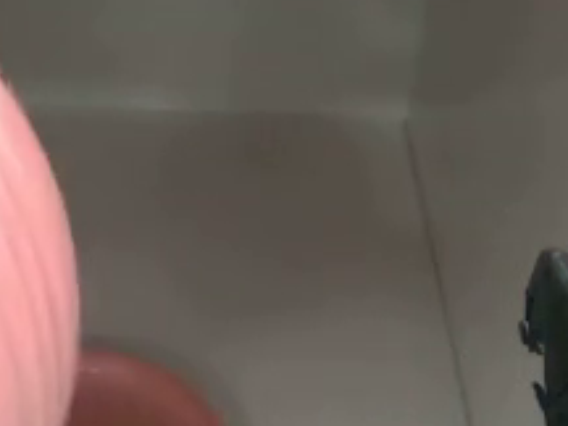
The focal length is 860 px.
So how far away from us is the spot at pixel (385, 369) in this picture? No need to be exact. The depth is 491 millimetres.
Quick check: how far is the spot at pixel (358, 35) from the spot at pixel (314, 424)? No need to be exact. Straight line: 368 millimetres.
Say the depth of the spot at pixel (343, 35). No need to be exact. I'd say 718 millimetres.
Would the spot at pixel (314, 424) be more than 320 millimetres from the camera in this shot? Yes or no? yes
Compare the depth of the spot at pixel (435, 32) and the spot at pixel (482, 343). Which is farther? The farther one is the spot at pixel (435, 32).
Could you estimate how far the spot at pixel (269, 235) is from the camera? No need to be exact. Roughly 594 millimetres from the viewpoint.
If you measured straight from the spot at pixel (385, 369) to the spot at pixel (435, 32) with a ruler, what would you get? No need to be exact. Around 278 millimetres, point to point.
